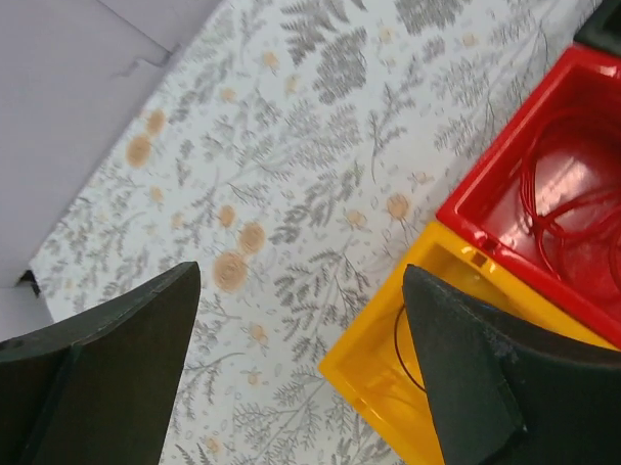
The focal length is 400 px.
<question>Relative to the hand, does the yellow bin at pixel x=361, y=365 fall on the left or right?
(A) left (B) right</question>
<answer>(B)</answer>
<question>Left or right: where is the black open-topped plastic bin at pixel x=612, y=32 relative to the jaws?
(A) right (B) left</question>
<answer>(A)</answer>
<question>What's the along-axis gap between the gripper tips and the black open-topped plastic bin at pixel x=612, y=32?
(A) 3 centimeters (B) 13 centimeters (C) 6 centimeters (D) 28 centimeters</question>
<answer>(B)</answer>
